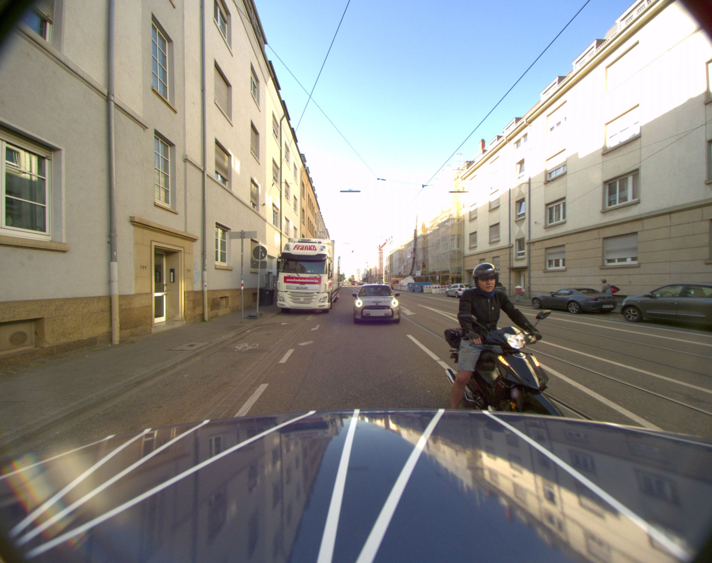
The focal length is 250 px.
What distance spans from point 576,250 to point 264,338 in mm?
19315

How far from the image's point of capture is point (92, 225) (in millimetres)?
5207

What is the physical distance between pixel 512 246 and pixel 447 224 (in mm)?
10934

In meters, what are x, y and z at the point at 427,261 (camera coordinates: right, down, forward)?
(12.75, -4.17, 45.23)

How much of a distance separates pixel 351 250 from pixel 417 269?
1618cm

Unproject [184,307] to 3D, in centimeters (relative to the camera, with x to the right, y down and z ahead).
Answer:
(-559, 75, 808)

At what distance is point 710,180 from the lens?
1021cm

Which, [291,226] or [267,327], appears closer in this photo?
[267,327]

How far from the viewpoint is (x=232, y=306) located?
11443 millimetres

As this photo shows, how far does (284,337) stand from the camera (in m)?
7.66

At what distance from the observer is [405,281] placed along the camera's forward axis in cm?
4480

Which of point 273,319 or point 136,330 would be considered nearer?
point 136,330

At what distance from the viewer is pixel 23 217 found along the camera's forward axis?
14.9ft

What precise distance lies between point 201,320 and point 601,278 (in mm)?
20565

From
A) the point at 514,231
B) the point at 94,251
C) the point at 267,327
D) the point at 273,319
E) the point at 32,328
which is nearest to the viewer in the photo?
the point at 32,328

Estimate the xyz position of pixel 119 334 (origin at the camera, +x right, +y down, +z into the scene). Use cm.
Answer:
(-549, 117, 578)

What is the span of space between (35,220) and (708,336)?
1731cm

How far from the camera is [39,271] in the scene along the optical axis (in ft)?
14.1

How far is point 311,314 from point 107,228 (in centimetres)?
866

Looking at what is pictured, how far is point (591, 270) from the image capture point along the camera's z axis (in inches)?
592

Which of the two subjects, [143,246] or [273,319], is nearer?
[143,246]

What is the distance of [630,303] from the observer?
9674 millimetres

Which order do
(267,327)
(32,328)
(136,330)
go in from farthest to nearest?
(267,327)
(136,330)
(32,328)
